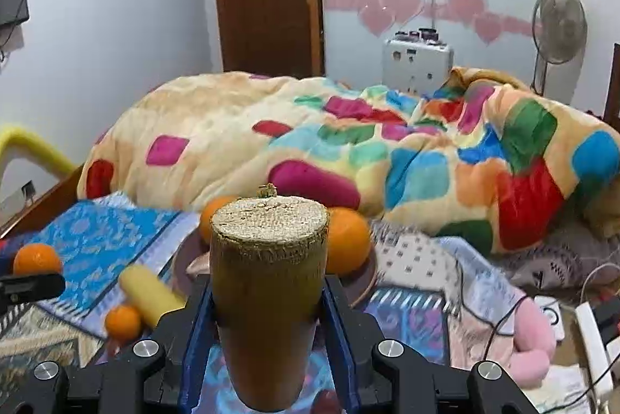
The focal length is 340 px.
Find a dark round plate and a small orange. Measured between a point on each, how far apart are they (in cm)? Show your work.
Dark round plate: at (356, 283), depth: about 28.5 cm
Small orange: at (350, 244), depth: about 28.1 cm
Difference in the image plane: about 3.7 cm
Depth difference = 28.5 - 28.1 = 0.4 cm
Straight-line distance = sqrt(difference in the image plane^2 + depth difference^2) = sqrt(3.7^2 + 0.4^2) = 3.7 cm
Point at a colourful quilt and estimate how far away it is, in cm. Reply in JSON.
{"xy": [481, 160], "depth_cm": 55.3}
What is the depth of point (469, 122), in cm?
73.0
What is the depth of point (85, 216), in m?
0.45
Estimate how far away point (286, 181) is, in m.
0.53
